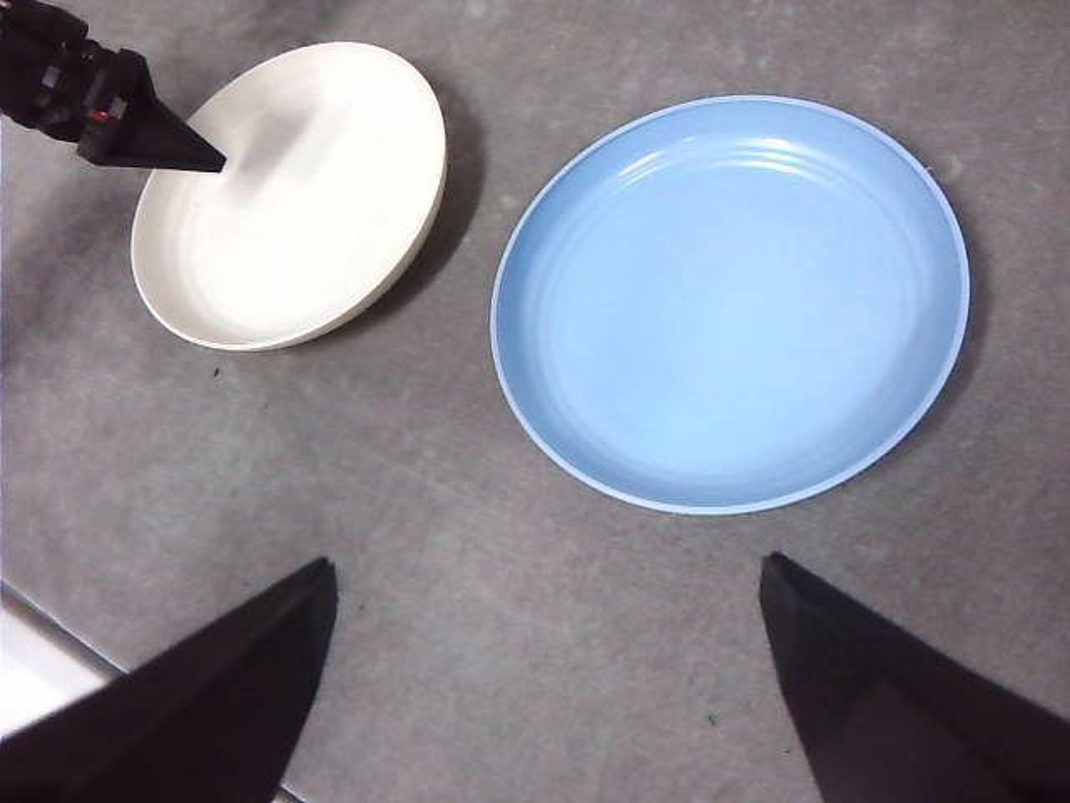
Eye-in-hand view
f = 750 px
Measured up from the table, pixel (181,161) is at 5.2 centimetres.
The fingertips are 19.8 centimetres off the table.
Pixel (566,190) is 2.2 centimetres above the table.
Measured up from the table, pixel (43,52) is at 13.0 centimetres.
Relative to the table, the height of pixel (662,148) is 1.6 centimetres.
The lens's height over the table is 31.9 centimetres.
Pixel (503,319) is 2.2 centimetres above the table.
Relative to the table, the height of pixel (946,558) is 0.0 centimetres.
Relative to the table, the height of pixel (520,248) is 2.3 centimetres.
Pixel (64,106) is 10.9 centimetres above the table.
